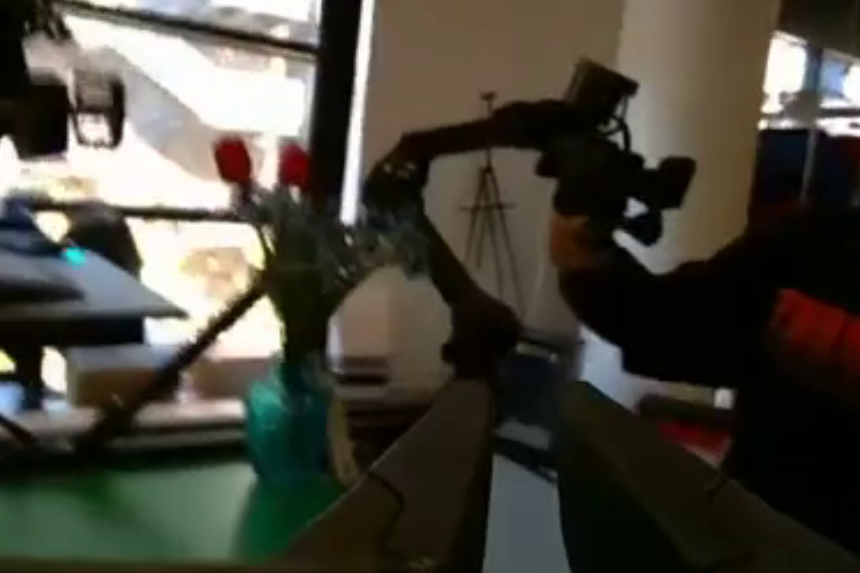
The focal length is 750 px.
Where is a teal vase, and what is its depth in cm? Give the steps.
Location: (285, 400)
Opposite edges: (287, 361), (287, 484)
Size in the image = 484 - 361 = 123 px
True size ~ 12.2 cm
Depth = focal length * true size / size in the image = 750 * 12.2 / 123 = 74.4 cm
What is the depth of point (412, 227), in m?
0.725
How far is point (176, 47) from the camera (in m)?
3.465
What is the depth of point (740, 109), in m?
3.161
